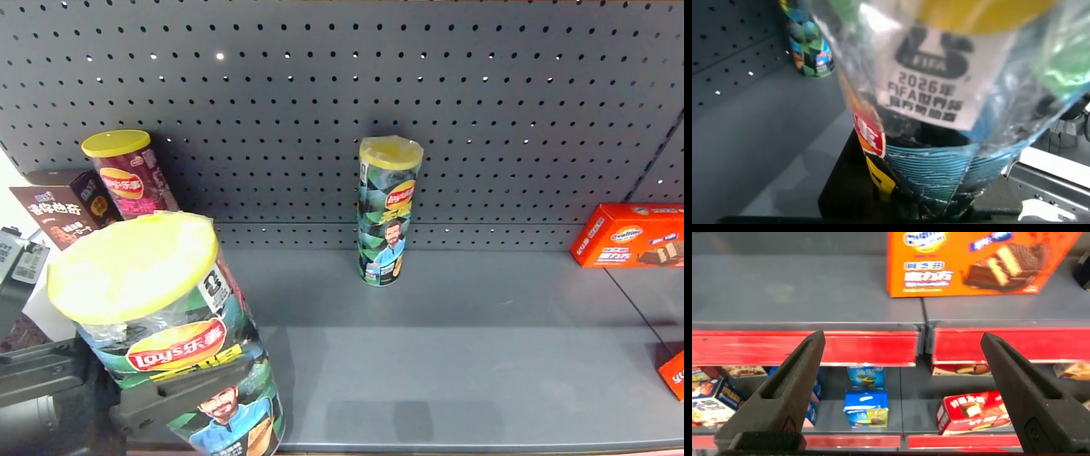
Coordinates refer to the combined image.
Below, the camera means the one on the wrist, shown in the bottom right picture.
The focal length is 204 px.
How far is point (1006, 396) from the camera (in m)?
0.096
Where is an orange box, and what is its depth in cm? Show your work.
Pixel: (972, 263)
Edge pixels: (887, 265), (1059, 265)
Size in pixels = 1059 − 887 = 172 px
Real size ≈ 17.8 cm
Depth = focal length × real size / size in pixels = 204 × 17.8 / 172 = 21.1 cm
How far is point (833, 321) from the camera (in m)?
0.214
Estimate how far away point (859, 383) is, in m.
0.588
